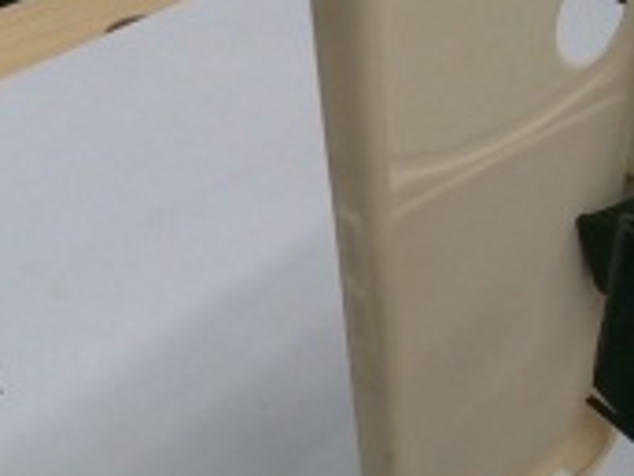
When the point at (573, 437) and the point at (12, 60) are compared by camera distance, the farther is the point at (12, 60).
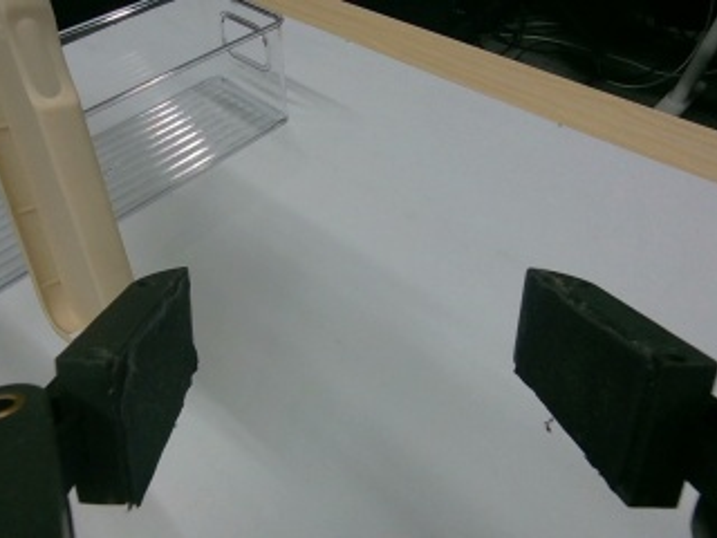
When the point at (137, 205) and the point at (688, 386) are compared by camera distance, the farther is the point at (137, 205).
